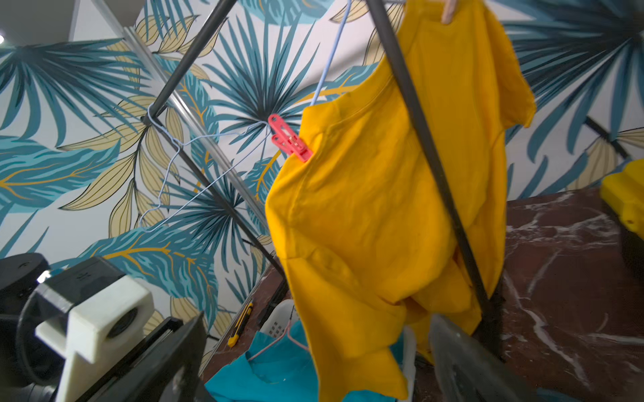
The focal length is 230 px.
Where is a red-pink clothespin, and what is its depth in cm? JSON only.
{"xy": [298, 147], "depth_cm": 21.6}
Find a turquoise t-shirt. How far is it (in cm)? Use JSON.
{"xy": [278, 377], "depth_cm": 41.6}
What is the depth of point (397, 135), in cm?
26.0
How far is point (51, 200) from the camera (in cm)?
57.5
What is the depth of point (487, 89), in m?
0.313
